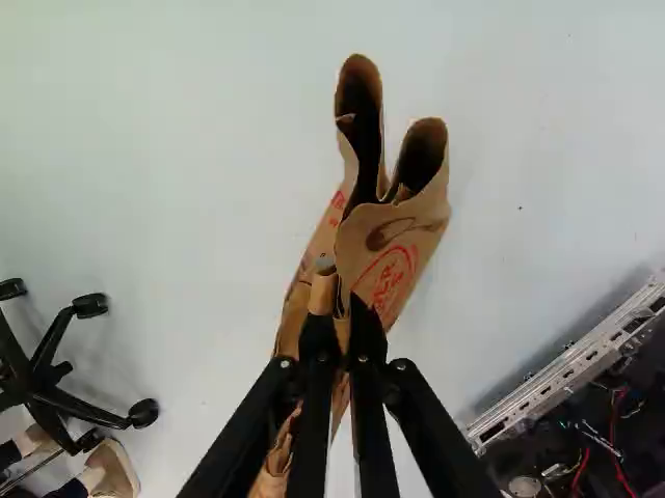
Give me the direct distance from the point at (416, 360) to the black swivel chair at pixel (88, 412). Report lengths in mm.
954
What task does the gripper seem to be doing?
Gripping a crumpled brown item
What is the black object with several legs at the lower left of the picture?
It is the wheeled base of a swivel chair.
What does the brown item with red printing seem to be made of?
It seems to be made of brown paper or thin cardboard.
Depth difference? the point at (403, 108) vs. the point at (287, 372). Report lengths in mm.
337
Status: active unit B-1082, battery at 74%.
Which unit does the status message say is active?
The active unit is B-1082.
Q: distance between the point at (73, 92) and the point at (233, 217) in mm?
519
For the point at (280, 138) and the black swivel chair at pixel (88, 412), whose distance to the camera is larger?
black swivel chair at pixel (88, 412)
